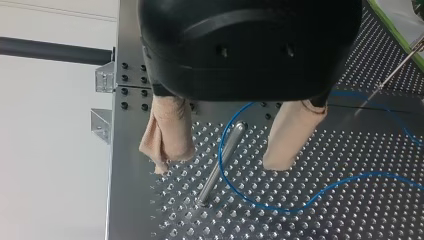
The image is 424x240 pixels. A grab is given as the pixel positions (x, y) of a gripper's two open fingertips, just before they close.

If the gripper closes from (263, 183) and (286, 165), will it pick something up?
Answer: No

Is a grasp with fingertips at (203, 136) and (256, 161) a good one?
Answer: Yes

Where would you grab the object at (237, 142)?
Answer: [[218, 151], [246, 138]]

